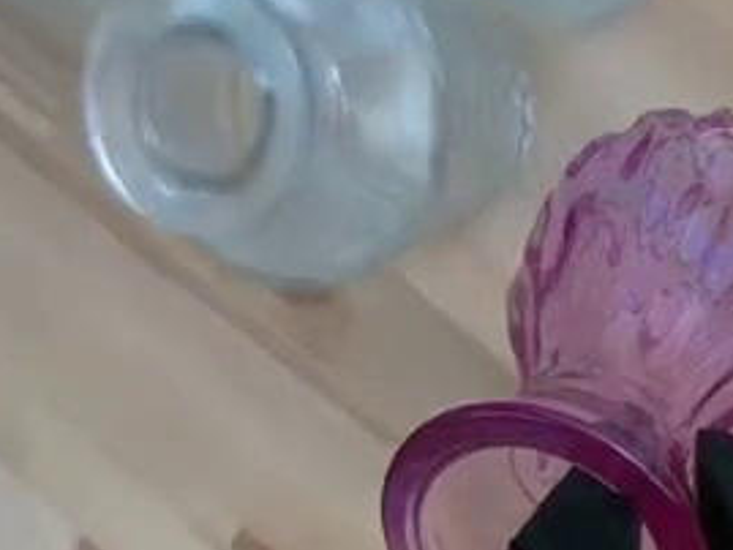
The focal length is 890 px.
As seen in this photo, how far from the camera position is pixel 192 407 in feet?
1.195

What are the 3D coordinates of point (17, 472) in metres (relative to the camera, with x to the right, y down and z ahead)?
(-0.143, 0.084, 0.412)

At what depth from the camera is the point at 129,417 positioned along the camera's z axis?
37.9 cm

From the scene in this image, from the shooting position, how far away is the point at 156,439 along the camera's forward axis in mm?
375

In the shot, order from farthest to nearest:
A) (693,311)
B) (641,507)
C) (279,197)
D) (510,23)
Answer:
1. (510,23)
2. (279,197)
3. (693,311)
4. (641,507)

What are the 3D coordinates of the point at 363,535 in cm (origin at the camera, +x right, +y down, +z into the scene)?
(0.0, 9.8, 33.8)

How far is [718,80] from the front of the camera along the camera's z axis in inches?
8.36

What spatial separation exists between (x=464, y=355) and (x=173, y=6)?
170 mm

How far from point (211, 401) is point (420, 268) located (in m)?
0.134

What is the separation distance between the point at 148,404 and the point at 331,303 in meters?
0.094

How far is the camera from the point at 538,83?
0.235m

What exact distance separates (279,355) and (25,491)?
5.70 inches

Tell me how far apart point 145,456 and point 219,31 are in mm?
252

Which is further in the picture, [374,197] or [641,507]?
[374,197]

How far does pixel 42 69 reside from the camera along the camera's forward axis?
0.367 meters

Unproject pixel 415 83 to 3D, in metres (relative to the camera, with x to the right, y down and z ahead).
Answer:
(0.009, -0.035, 0.164)

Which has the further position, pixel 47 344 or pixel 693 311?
pixel 47 344

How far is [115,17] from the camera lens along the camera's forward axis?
17.5 centimetres

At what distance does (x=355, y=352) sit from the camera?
0.326 m

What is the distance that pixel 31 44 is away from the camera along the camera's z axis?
36.8 centimetres

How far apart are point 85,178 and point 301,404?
11.9 cm

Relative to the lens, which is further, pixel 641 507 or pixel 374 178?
pixel 374 178

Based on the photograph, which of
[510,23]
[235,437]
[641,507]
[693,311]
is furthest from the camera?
[235,437]
